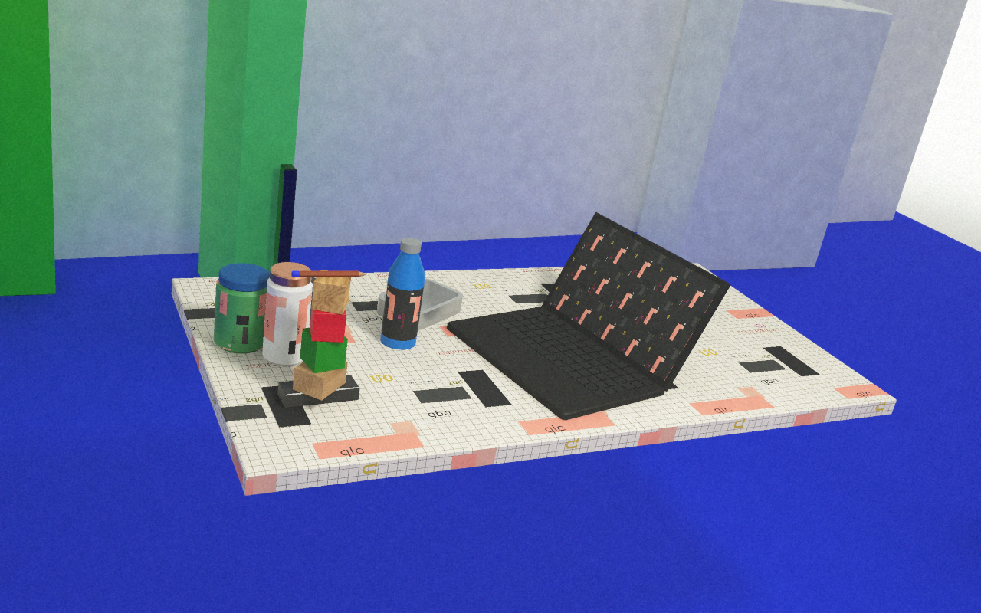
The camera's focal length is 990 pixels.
Of the laptop at <602, 325> and pixel <605, 457>, which one is farther from the camera?
Answer:
pixel <605, 457>
Of pixel <711, 325> and the block at <327, 326>, which one is farther from the camera?
Answer:
pixel <711, 325>
Of pixel <601, 284> and the jar at <286, 313>, which one is farther from the camera?
Answer:
pixel <601, 284>
Of pixel <544, 247> and pixel <625, 380>, which one is farther from the camera?
Answer:
pixel <544, 247>
